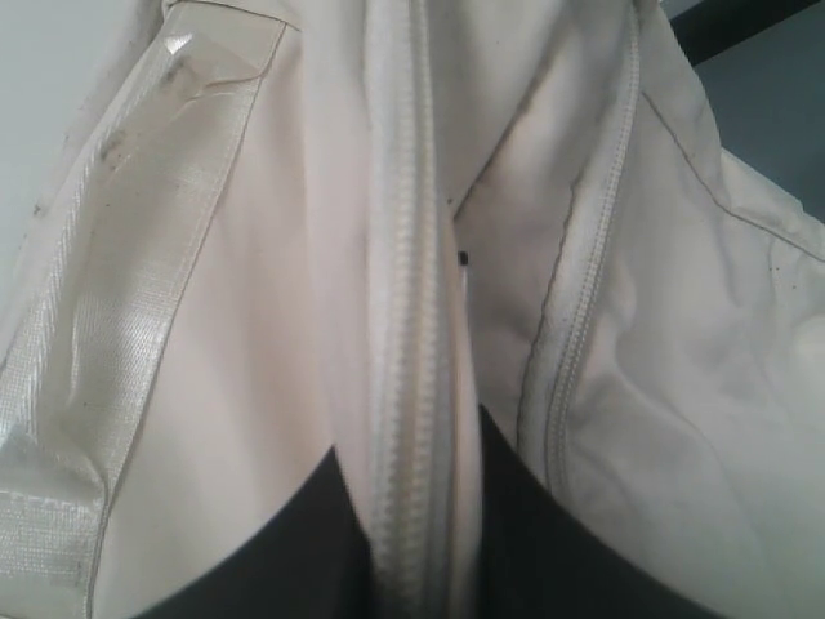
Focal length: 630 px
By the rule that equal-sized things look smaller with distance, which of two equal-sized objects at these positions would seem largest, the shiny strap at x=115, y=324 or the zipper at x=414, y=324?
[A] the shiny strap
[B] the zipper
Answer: B
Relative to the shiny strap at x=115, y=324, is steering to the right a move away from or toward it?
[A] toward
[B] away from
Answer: B
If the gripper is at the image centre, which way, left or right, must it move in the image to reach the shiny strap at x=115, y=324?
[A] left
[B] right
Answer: A
